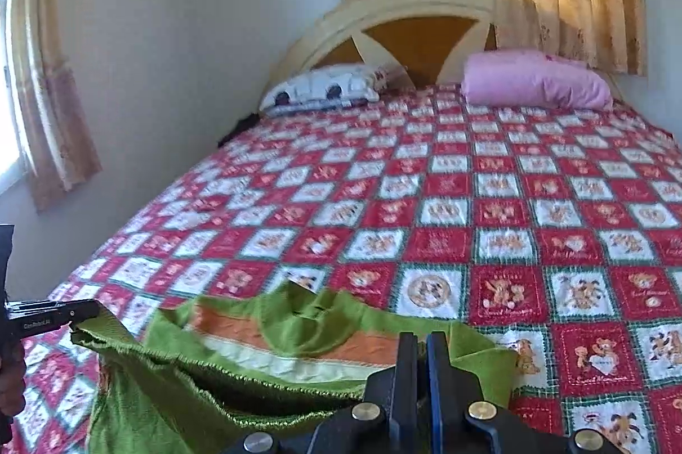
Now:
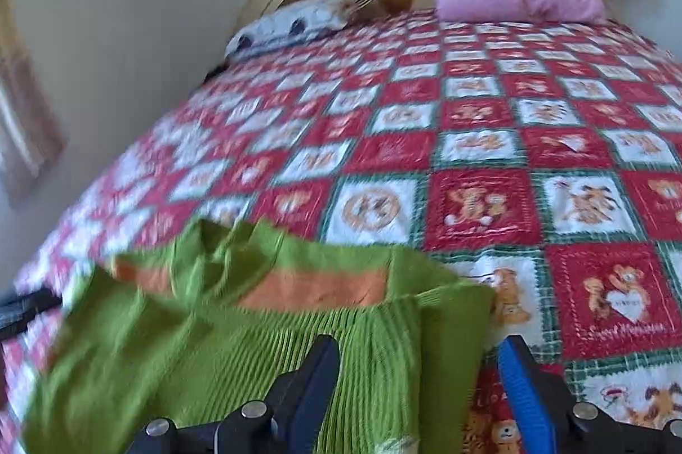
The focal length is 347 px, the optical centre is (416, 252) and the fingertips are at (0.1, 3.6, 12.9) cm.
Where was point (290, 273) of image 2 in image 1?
[372, 334]
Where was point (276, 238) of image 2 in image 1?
[357, 307]
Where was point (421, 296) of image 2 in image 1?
[471, 355]
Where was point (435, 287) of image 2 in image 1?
[480, 350]
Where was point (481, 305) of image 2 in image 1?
[510, 362]
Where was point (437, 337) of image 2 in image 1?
[483, 382]
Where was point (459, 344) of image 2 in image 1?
[497, 387]
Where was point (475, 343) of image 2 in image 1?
[506, 386]
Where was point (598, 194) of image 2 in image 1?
[590, 286]
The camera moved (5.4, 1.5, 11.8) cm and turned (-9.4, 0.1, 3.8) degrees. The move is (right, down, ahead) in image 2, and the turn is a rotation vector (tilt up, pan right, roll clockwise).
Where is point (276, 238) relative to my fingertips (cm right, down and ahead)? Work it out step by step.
Match in image 1: (357, 307)
Lens distortion: too large to triangulate
Depth ≈ 28.2 cm
Right of the camera ≈ -12.0 cm
Down from the camera ≈ -1.2 cm
From the fingertips = (right, down, depth) - fingertips = (-12.0, -1.2, 28.2) - (0.1, 3.6, 12.9) = (-12.1, -4.8, 15.3) cm
Between the fingers? no
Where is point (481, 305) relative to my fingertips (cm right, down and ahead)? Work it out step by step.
Match in image 1: (510, 362)
Lens distortion: too large to triangulate
Depth ≈ 19.1 cm
Right of the camera = (x - centre x) * depth / focal length = (481 - 416) * 19.1 / 347 = 3.6 cm
Down from the camera = (y - centre y) * depth / focal length = (305 - 252) * 19.1 / 347 = 2.9 cm
From the fingertips = (right, down, depth) - fingertips = (3.6, 2.9, 19.1) - (0.1, 3.6, 12.9) = (3.5, -0.7, 6.2) cm
Between the fingers? no
